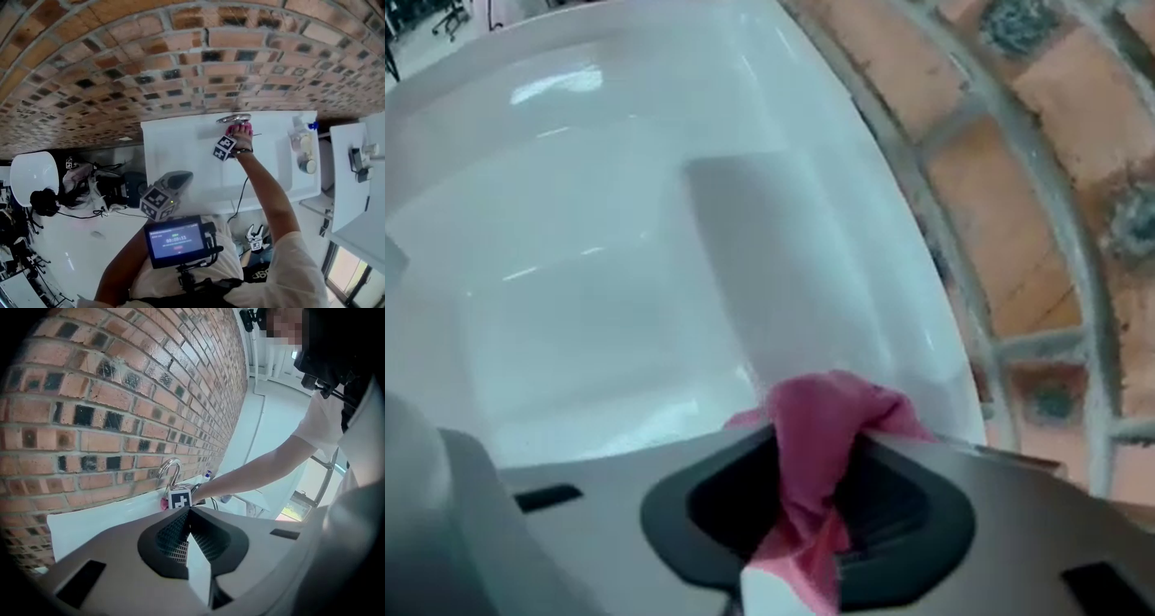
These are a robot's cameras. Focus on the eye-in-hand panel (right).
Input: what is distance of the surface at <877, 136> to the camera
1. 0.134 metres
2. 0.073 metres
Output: 1
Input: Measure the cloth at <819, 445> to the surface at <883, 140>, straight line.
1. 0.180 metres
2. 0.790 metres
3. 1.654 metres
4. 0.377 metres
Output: 1
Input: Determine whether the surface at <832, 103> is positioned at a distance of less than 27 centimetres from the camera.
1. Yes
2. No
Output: 1
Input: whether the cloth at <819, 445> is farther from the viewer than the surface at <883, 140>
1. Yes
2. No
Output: 2
